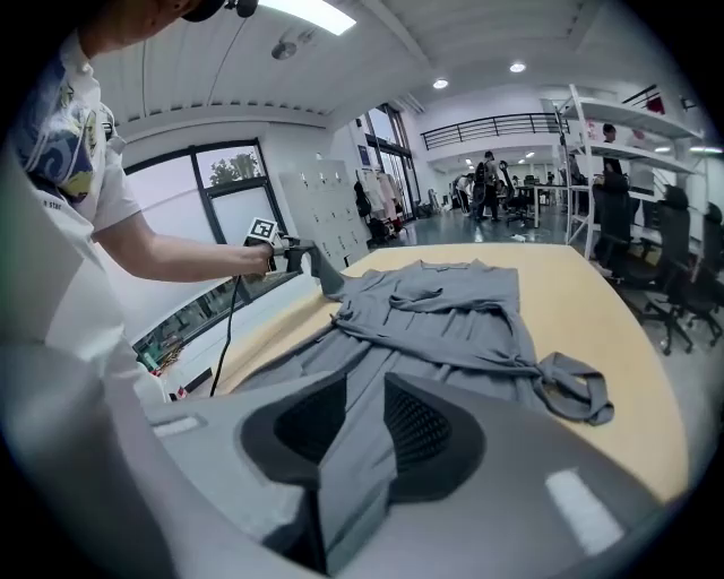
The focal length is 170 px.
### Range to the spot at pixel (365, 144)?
around 316 cm

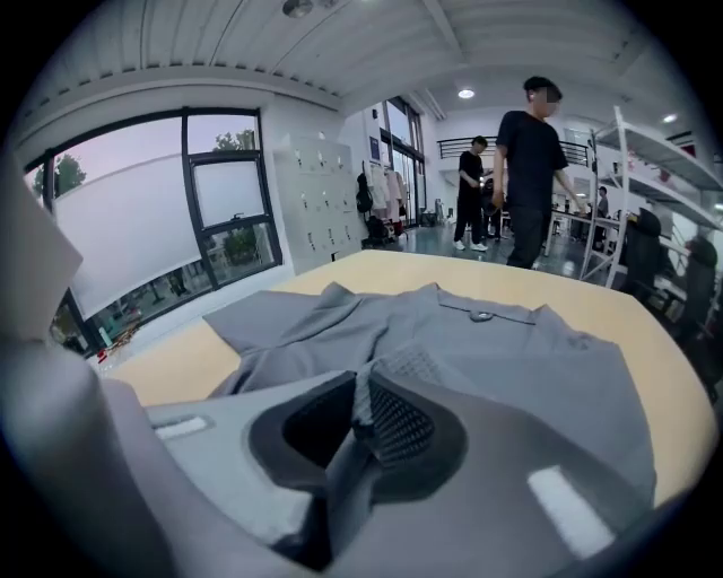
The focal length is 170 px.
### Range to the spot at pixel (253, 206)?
around 180 cm

